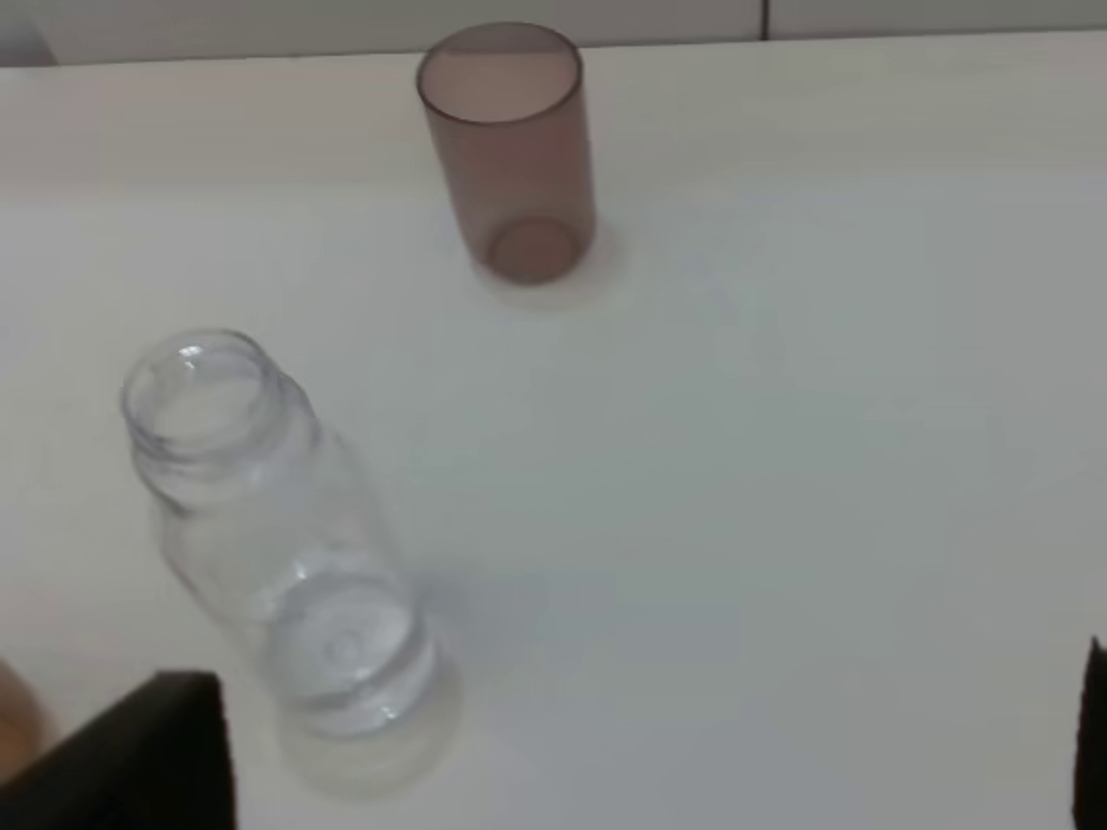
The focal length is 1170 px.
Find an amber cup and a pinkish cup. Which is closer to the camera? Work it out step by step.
Amber cup: pixel (10, 717), depth ≈ 41.3 cm
Pinkish cup: pixel (505, 149), depth ≈ 49.6 cm
Depths: 41.3 < 49.6
Closer to the camera: amber cup
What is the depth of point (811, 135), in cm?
62.3
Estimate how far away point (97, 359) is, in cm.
54.0
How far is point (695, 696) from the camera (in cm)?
42.0
